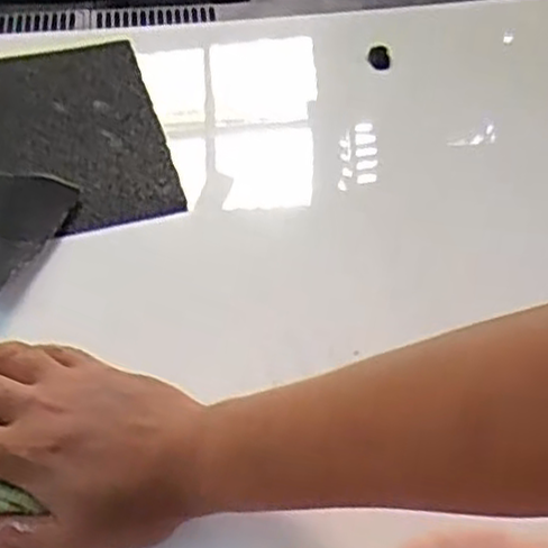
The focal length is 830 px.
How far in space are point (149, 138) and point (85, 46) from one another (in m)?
0.144

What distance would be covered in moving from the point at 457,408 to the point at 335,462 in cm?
6.6

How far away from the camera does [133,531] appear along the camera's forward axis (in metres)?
0.414

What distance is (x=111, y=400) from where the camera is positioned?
17.18 inches

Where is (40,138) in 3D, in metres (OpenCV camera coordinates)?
(-0.182, -0.105, 0.653)

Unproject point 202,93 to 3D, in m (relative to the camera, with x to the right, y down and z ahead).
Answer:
(-0.198, -0.496, 2.330)

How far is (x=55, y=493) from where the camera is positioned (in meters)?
0.407

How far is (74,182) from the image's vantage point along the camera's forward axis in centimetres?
61.1

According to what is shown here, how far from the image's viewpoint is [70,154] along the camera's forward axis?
2.090 feet

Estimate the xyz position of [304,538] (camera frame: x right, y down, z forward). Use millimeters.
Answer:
(17, 141, 434)

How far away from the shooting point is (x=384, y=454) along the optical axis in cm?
34.7

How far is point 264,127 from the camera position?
2.476 meters

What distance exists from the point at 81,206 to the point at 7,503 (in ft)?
0.810

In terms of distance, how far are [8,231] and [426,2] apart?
1.554ft

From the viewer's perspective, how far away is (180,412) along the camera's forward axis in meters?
0.438

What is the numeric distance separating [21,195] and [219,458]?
11.73 inches

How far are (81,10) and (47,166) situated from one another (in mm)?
236

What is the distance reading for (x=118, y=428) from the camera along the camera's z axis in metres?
0.424
